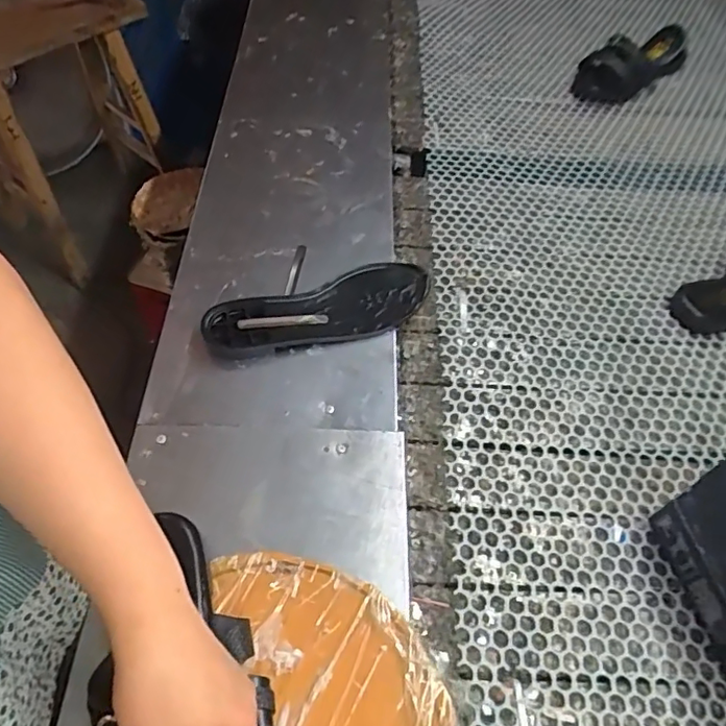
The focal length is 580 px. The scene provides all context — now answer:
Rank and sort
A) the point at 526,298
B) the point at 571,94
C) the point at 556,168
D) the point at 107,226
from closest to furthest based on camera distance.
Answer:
1. the point at 526,298
2. the point at 556,168
3. the point at 571,94
4. the point at 107,226

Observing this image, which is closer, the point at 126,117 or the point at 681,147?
the point at 681,147

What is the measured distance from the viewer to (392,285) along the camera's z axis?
63.7 centimetres

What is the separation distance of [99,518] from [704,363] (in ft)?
2.022

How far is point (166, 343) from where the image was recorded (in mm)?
601

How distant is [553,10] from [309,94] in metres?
0.565

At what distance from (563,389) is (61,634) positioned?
19.51 inches

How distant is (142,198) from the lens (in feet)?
4.095

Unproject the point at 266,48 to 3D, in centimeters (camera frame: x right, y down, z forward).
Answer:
(-16.0, -52.2, 96.7)

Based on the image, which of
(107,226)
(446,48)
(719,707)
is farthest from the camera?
(107,226)

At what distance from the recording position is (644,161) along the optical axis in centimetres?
86.6

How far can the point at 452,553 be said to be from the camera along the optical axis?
49.4 cm

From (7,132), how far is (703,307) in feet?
4.951

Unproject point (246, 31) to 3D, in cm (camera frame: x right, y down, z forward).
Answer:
(-20.0, -56.9, 100.0)

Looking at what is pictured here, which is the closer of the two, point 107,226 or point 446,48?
point 446,48

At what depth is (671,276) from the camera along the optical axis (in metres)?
0.718

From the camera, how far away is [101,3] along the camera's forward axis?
1.472m

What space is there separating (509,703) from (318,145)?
680mm

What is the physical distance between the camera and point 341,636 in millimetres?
425

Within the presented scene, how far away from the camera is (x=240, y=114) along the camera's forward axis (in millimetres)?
847

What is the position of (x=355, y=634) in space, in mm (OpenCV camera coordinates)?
(-6, 198, 424)

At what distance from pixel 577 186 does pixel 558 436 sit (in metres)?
0.411

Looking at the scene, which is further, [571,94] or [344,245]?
[571,94]
